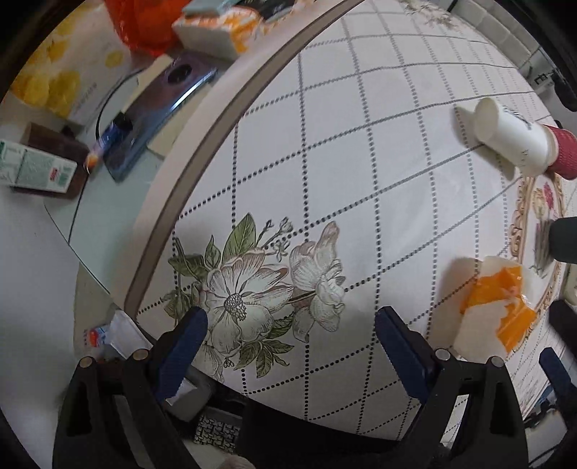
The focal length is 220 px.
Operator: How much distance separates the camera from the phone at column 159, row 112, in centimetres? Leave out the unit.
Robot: 17.0
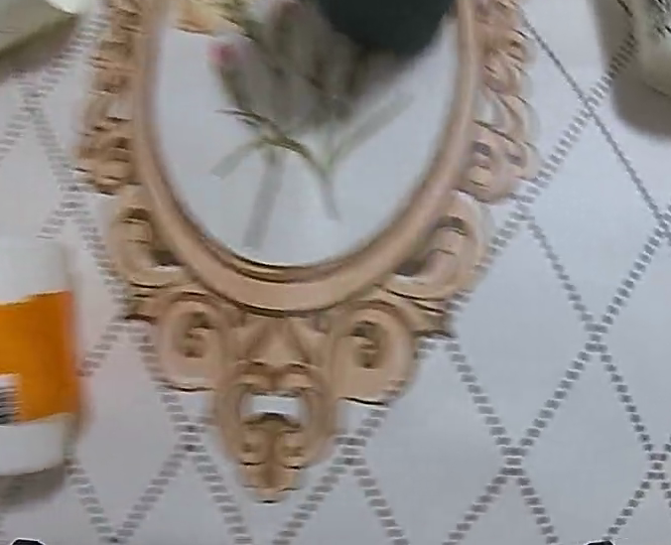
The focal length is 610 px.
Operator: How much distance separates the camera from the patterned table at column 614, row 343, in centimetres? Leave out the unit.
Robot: 24.9
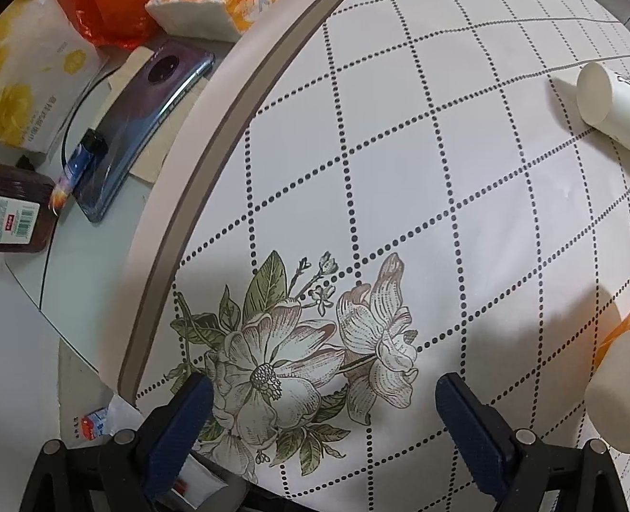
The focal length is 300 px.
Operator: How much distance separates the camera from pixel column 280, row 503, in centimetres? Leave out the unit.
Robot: 49.6
